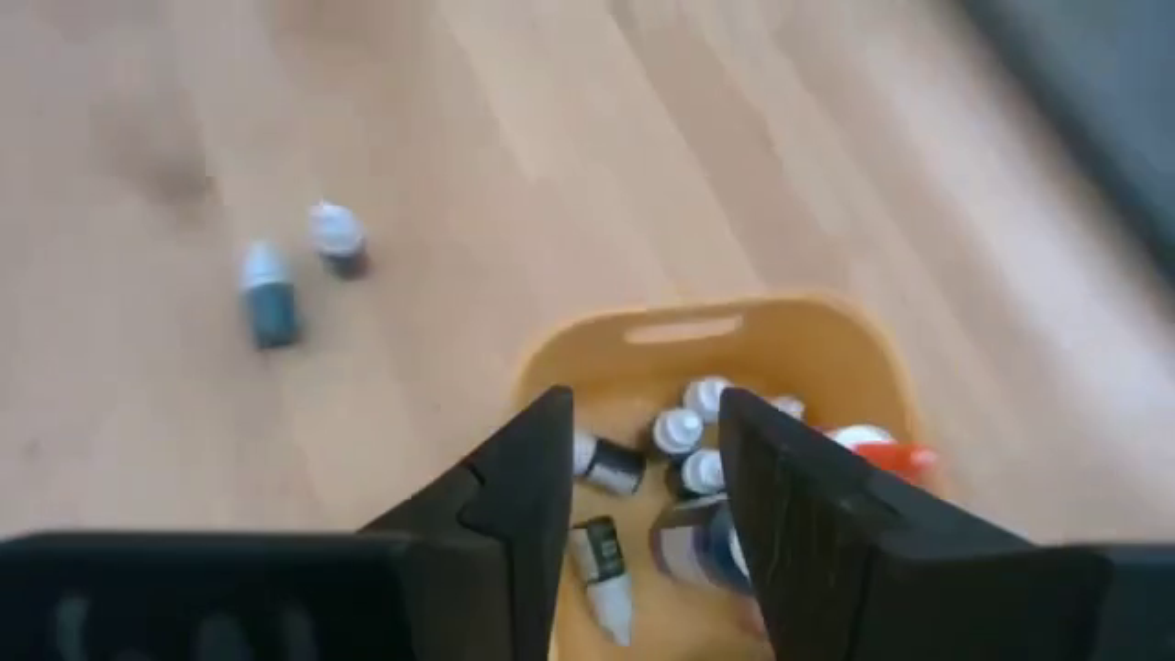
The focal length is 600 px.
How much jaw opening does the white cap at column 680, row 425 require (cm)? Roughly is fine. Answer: 2 centimetres
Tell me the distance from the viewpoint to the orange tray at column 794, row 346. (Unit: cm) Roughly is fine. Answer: 24 centimetres
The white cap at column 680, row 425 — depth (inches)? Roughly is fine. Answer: 9 inches
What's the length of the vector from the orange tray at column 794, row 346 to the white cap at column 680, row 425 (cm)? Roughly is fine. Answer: 6 centimetres
